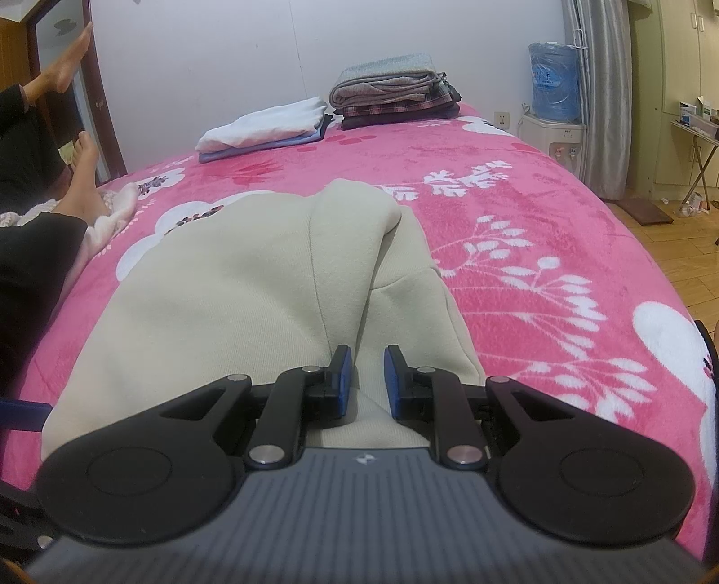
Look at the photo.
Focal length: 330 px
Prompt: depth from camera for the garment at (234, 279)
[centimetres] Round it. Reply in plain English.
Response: Along the camera's viewing axis, the garment at (234, 279) is 17 cm out.

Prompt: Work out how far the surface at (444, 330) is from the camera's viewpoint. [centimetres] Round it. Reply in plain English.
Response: The surface at (444, 330) sits 14 cm from the camera.

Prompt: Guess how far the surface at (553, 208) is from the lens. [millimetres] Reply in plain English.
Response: The distance from the camera to the surface at (553, 208) is 283 mm.

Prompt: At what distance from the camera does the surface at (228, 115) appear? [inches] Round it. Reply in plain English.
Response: The surface at (228, 115) has a depth from the camera of 59 in.

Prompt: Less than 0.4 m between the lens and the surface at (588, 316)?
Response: Yes

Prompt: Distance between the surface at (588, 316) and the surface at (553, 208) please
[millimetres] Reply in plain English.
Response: distance from the surface at (588, 316) to the surface at (553, 208) is roughly 145 mm

